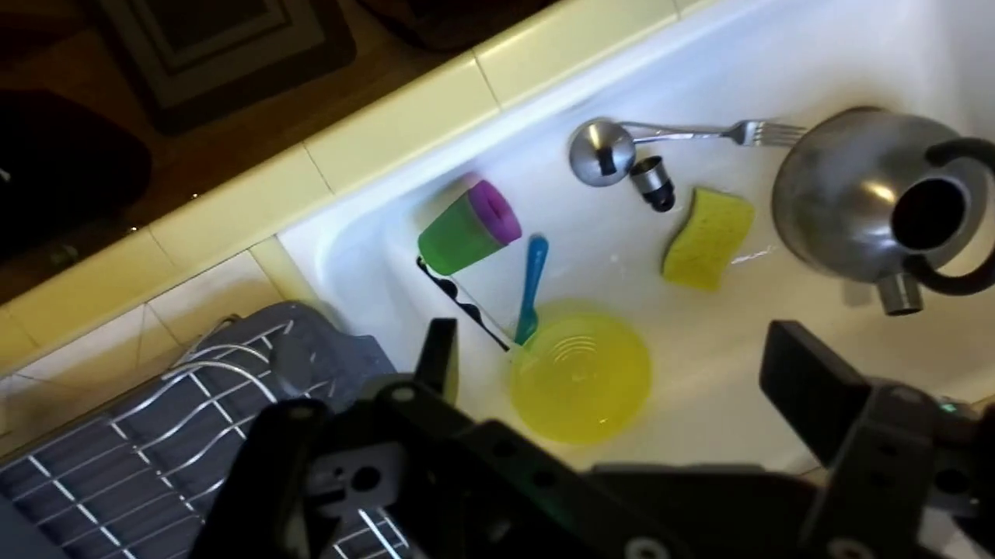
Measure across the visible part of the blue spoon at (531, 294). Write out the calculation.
True span ~ 14.2 cm
Opposite edges: (524, 343), (540, 235)
Span in pixels = sqrt((540 - 524)**2 + (343 - 235)**2) = 109 px
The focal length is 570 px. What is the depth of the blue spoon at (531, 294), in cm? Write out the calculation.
Depth = focal length * true span / span in pixels = 570 * 14.2 / 109 = 74.3 cm
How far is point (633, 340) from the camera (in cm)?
72.2
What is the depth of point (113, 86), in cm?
131.4
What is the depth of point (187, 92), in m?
1.314
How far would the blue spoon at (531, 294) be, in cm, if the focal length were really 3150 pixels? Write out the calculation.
Depth = focal length * true span / span in pixels = 3150 * 14.2 / 109 = 410.4 cm
